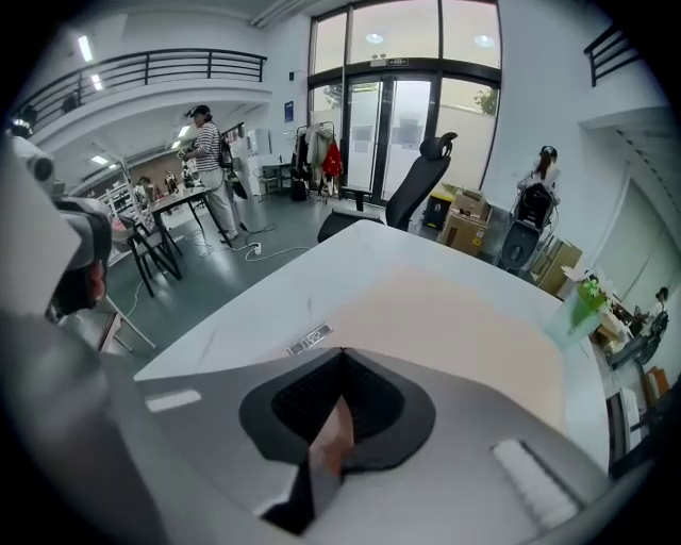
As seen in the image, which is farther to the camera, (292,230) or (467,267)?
(292,230)

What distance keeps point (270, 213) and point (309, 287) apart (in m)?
2.623

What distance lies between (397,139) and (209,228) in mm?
3265

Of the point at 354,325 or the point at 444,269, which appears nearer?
the point at 354,325

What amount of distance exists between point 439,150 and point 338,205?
2.258 metres

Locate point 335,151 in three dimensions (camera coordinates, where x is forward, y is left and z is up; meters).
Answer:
(2.297, 0.115, 1.923)

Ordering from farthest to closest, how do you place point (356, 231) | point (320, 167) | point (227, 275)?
point (320, 167) > point (227, 275) > point (356, 231)

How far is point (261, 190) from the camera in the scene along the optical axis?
3230 millimetres

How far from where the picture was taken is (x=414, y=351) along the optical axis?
0.161 m

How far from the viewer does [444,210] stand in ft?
6.637

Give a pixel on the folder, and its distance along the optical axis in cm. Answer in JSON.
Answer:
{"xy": [446, 309], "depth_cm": 20.4}

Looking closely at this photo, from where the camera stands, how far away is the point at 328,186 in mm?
2692

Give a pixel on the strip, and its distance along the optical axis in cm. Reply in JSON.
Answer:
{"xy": [311, 340], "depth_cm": 16.9}

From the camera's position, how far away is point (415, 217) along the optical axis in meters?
2.445

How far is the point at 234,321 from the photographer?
17.6cm

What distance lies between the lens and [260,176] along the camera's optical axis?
311.5cm

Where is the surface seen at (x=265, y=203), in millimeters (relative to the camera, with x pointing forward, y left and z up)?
(2781, 1486, 1236)

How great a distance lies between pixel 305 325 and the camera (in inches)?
7.20

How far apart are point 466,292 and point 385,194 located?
287.4 centimetres
